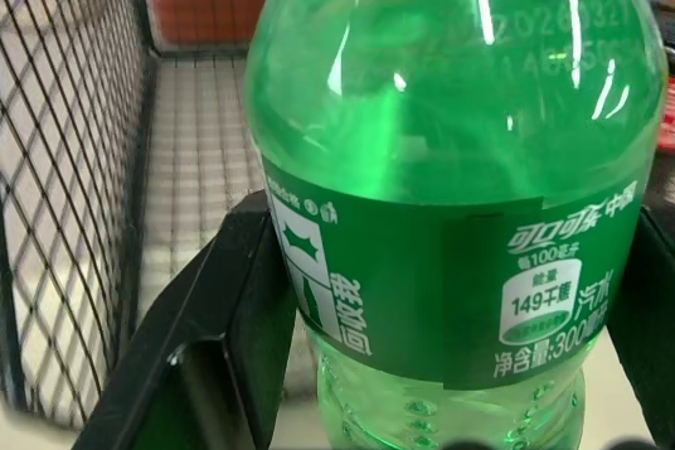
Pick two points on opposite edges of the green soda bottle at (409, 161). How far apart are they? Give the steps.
True span: about 4.7 cm
Endpoints: (263, 161), (650, 161)
Span in pixels = 650 - 263 = 387 px
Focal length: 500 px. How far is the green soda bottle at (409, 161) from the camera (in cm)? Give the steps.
Depth = focal length * true span / span in pixels = 500 * 4.7 / 387 = 6.1 cm
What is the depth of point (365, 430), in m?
0.09
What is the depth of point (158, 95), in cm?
32.7
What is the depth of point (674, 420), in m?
0.07
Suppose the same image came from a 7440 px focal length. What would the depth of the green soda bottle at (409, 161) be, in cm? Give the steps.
Depth = focal length * true span / span in pixels = 7440 * 4.7 / 387 = 90.4 cm
